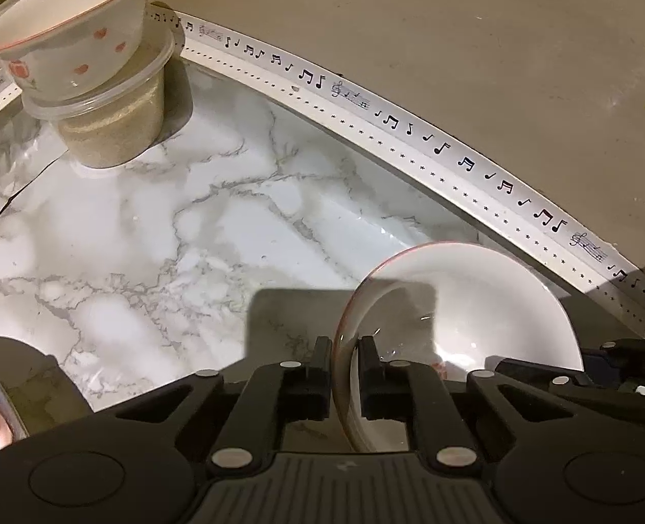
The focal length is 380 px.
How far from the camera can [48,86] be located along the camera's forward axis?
0.156 metres

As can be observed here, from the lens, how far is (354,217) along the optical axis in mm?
239

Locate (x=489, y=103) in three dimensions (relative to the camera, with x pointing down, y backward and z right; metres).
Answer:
(-0.073, -0.152, 0.076)

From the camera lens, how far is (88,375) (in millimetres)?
175

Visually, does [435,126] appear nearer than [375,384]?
No

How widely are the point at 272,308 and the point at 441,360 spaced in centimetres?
9.4

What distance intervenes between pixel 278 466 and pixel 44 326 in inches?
8.02

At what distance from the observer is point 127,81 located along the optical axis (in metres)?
0.187

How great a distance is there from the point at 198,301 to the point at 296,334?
0.058m

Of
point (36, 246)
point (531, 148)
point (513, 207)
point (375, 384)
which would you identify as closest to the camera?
point (375, 384)

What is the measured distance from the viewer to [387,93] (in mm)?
185

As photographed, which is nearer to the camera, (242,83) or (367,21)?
(367,21)

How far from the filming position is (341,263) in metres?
0.224

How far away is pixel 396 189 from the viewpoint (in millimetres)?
209

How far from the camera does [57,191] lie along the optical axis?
0.755 ft

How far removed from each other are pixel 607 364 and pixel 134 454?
0.175 metres

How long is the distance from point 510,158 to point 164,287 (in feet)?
0.651

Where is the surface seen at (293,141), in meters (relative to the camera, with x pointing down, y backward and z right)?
(-0.076, -0.233, -0.019)

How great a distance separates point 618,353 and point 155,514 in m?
0.177

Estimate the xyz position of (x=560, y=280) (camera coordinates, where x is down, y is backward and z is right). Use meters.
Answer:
(0.011, -0.173, 0.125)

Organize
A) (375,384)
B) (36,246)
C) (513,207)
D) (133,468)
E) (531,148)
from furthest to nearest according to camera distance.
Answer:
(36,246), (513,207), (531,148), (375,384), (133,468)

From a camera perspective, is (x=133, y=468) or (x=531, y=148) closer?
(x=133, y=468)

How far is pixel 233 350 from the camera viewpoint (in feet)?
0.633
